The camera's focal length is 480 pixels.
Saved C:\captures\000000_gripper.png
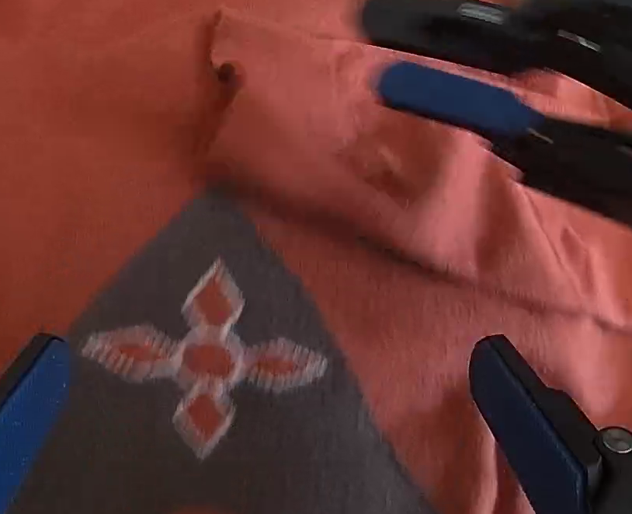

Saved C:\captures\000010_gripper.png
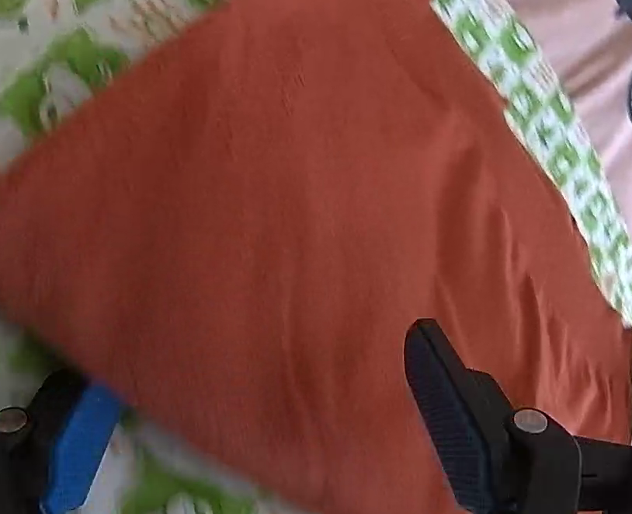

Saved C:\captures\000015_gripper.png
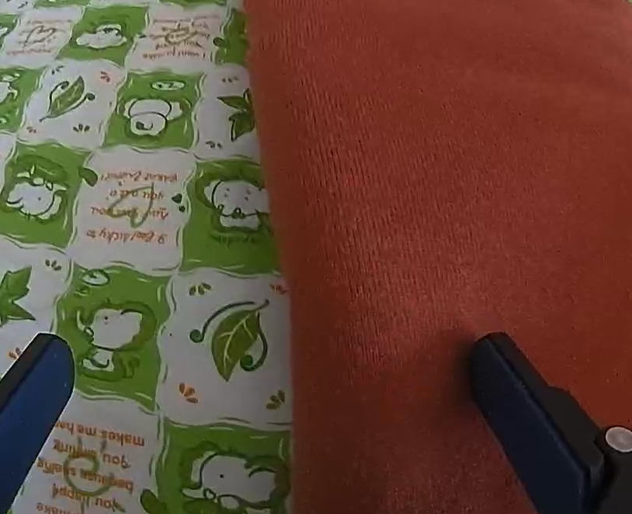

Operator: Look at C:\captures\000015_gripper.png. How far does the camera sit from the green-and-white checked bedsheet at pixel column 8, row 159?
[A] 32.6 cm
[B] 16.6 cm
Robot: [B] 16.6 cm
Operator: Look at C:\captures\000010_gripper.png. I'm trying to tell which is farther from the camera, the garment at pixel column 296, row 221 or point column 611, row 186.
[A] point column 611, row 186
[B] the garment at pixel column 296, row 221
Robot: [A] point column 611, row 186
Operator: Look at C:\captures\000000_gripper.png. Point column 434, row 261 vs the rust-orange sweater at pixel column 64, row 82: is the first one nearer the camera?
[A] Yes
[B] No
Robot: [B] No
